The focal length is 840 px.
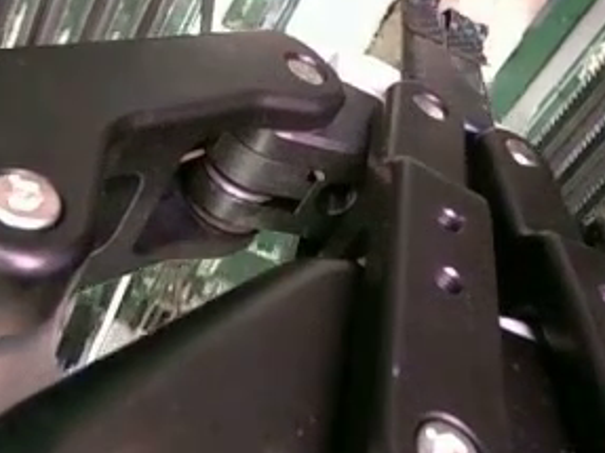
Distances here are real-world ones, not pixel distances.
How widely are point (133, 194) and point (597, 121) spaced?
12.0 centimetres

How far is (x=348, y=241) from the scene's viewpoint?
10.0 cm

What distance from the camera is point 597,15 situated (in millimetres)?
166

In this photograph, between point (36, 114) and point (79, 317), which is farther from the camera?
point (79, 317)

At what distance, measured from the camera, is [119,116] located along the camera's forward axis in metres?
0.09

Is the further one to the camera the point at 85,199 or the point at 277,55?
the point at 277,55

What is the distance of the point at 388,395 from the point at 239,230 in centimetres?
5.0

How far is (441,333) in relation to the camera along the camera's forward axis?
0.247 feet

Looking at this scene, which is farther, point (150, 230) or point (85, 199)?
point (150, 230)

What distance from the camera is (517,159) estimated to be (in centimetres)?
12.3

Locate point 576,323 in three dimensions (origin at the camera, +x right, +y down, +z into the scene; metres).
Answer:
(0.029, 0.010, 0.088)

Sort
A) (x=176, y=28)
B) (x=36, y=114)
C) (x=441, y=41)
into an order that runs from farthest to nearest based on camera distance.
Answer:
(x=176, y=28) > (x=441, y=41) > (x=36, y=114)

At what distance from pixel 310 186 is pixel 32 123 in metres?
0.04

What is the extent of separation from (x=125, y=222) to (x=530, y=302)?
0.05m

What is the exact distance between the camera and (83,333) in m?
0.25

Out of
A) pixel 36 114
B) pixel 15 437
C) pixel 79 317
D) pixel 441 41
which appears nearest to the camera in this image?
pixel 15 437

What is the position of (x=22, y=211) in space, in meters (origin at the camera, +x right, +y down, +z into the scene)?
(-0.023, -0.001, 0.071)

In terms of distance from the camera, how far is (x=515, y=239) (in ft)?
0.34

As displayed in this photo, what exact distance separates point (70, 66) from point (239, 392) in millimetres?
41

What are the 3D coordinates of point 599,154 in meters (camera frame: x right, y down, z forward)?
(0.069, -0.016, 0.189)

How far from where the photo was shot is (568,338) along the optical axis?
8.9cm

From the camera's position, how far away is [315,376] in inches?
2.94

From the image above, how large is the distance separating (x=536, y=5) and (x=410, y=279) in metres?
0.10
